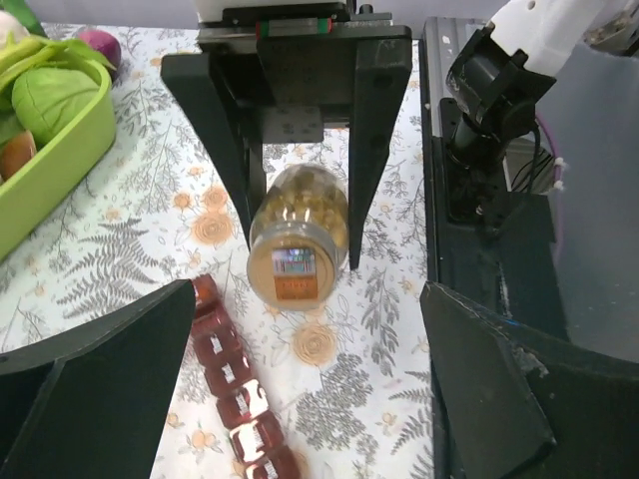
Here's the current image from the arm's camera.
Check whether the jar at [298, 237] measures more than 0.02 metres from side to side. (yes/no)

yes

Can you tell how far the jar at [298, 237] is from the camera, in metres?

Somewhere near 0.163 metres.

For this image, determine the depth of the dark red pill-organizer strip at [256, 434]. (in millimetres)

The dark red pill-organizer strip at [256, 434] sits about 309 millimetres away.

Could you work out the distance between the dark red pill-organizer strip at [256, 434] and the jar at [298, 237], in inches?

Just about 8.5 inches.

